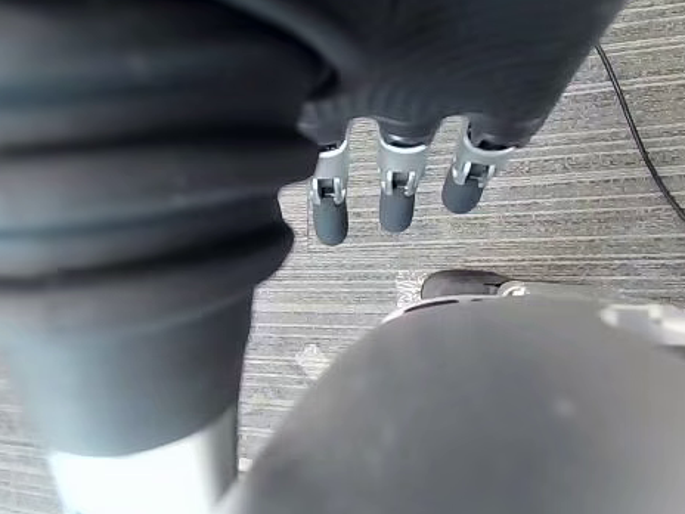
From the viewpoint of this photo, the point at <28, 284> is 40 mm away.
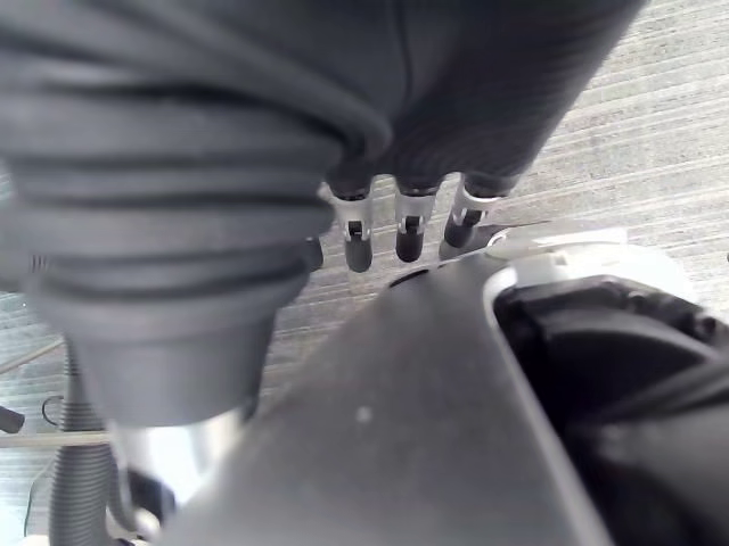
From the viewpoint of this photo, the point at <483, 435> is 43 mm away.
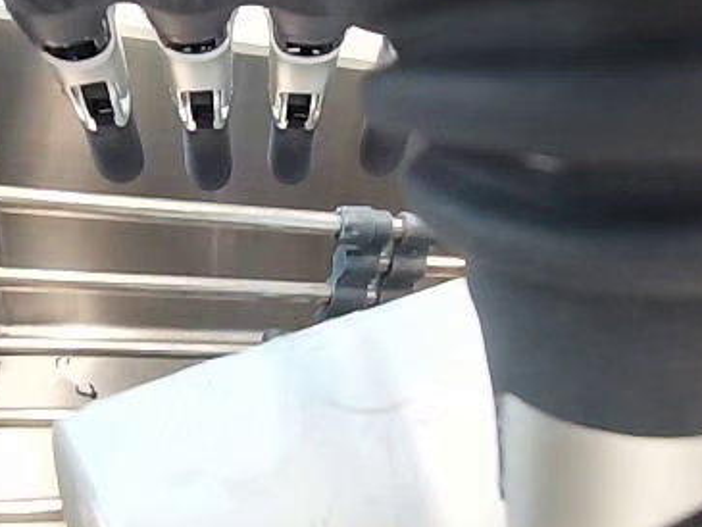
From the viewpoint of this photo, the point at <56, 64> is 125 mm away.
